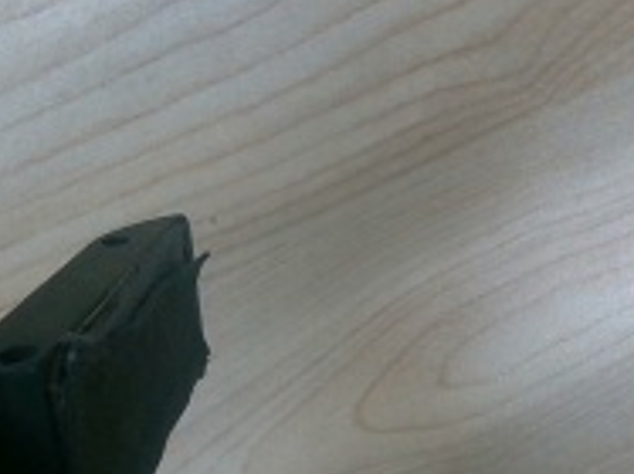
How far back from the lens is the surface at <476, 296>? I need it in cm. Tell me briefly. Its depth is about 16.4 centimetres.
Straight-line distance, the surface at <262, 15> to the surface at <622, 211>? I need it in cm. Tell me briefly. Close to 9.0 centimetres.
How far does the camera sit from the surface at <347, 414>? I need it in cm. Tell me briefly. The camera is 16.9 centimetres from the surface at <347, 414>.
What depth does the camera see the surface at <588, 99> at? I need it in cm. Tell me briefly. 15.8 centimetres, roughly.
